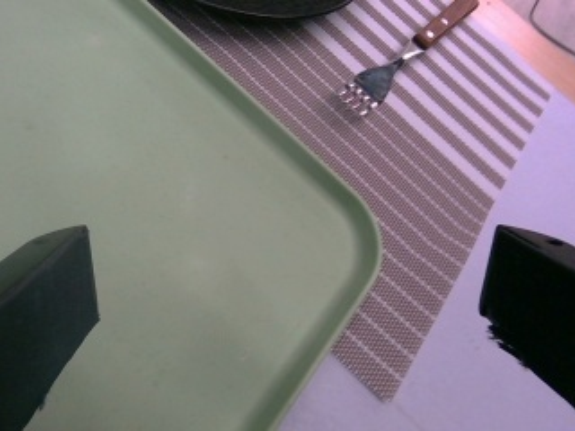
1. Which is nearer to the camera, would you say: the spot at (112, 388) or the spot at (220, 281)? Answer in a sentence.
The spot at (112, 388) is closest.
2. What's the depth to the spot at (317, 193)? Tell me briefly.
Around 20.9 cm.
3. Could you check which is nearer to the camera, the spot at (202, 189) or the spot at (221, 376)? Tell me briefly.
Looks like the spot at (221, 376).
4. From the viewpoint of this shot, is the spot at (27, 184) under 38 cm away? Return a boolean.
true
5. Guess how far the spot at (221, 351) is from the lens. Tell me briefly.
Depth: 16.5 cm.
